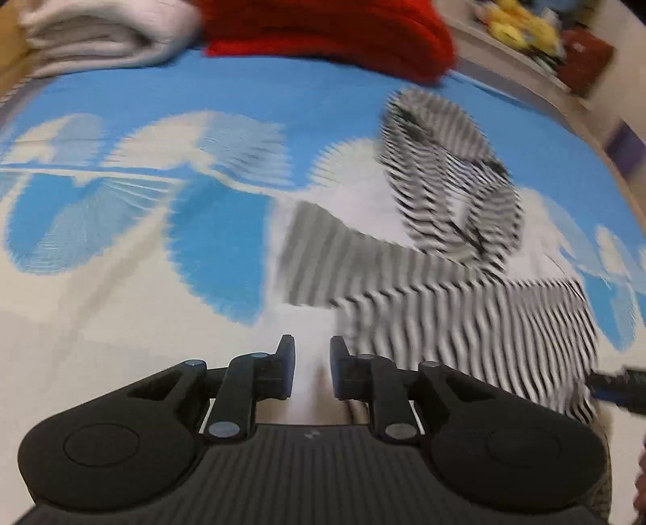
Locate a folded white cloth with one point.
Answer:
(105,36)

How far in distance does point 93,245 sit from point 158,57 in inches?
19.08

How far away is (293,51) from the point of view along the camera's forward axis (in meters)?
0.520

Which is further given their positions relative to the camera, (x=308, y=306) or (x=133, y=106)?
(x=133, y=106)

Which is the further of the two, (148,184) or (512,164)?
(512,164)

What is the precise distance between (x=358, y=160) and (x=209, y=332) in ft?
0.957

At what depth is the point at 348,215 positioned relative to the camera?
1.035 ft

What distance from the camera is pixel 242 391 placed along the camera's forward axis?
0.257 feet

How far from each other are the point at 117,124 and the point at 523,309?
645mm

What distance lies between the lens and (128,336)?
0.736ft

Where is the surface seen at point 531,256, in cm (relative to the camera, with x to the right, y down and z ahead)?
(30.6, -1.9, 34.3)

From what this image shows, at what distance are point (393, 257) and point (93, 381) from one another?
0.315 meters

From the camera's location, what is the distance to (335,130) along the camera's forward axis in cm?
41.3

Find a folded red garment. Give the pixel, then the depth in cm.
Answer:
[331,36], 48.6 cm

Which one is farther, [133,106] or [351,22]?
[351,22]

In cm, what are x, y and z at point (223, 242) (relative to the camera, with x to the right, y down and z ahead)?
(-9.4, -2.8, 28.8)

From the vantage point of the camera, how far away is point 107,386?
198 millimetres

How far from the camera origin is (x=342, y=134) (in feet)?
1.345

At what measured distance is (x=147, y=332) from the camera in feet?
0.754
